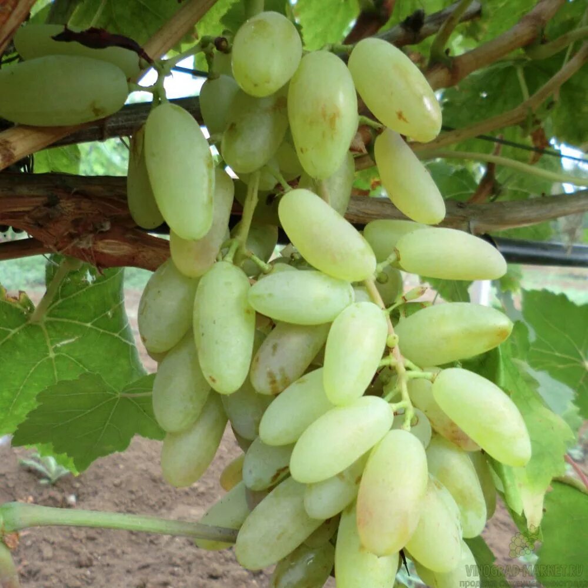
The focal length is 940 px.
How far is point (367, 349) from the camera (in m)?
0.24
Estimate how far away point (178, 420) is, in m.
0.26
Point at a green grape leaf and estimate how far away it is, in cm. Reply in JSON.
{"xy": [539, 435], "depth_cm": 29.5}
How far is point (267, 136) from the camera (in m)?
0.26
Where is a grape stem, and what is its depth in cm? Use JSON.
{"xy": [394, 357], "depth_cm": 24.9}
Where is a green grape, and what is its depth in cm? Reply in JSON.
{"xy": [180, 170], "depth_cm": 24.4}
